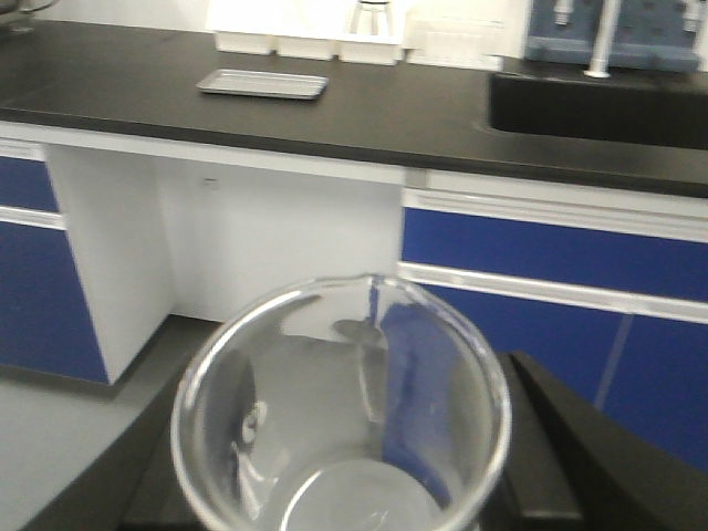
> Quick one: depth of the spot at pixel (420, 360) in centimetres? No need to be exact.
11cm
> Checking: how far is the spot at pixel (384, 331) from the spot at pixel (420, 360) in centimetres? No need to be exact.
1cm
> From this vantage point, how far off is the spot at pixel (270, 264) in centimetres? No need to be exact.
146cm
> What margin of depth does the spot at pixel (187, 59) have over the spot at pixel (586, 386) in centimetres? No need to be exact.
29cm
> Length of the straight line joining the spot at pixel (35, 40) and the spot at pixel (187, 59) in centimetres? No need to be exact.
46cm
